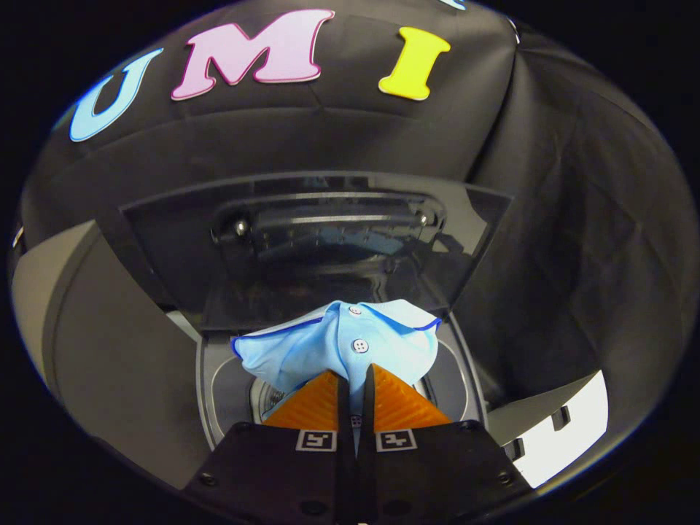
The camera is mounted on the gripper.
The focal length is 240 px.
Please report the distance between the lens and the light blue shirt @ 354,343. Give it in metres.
roughly 0.143 metres

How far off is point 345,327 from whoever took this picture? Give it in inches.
roughly 5.9 inches

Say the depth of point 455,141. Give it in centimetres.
roughly 58.6 centimetres

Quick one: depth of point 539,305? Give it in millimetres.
roughly 555 millimetres

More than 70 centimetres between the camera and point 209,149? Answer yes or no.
no

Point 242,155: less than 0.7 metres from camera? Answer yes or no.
yes

